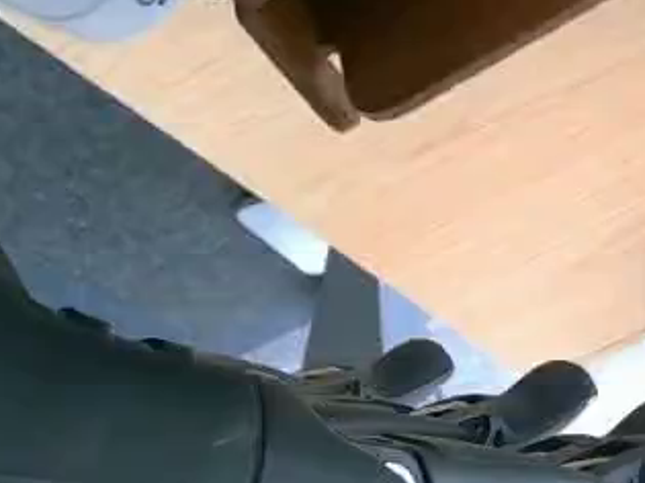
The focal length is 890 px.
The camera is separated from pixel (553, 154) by 42 centimetres.
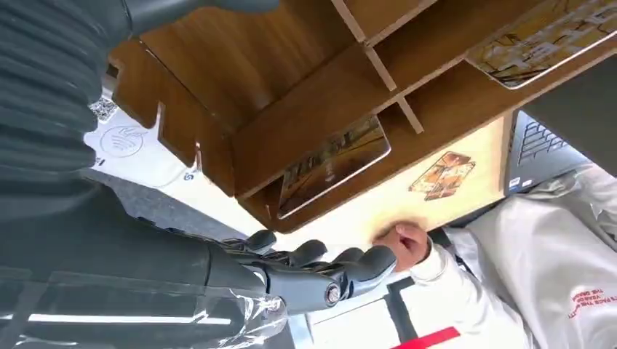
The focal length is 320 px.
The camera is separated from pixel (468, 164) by 45 centimetres.
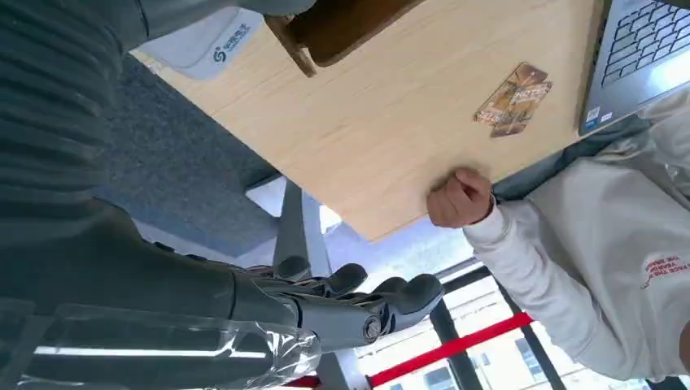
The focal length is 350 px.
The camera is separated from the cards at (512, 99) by 43 centimetres.
